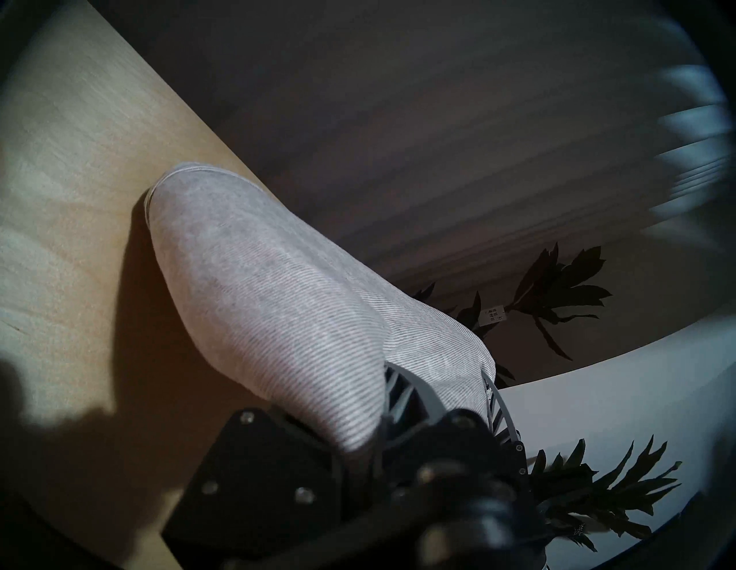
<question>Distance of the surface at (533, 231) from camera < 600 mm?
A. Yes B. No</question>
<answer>B.</answer>
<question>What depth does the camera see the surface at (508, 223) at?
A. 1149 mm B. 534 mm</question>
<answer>A.</answer>
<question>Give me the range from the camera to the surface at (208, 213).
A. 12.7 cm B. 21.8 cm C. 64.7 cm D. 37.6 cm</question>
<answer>A.</answer>
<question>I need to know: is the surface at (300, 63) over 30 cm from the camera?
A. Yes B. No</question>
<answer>A.</answer>
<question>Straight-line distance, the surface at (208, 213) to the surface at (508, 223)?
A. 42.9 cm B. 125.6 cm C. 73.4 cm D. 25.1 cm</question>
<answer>B.</answer>
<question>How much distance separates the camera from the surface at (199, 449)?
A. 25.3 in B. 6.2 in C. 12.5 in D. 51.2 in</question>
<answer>B.</answer>
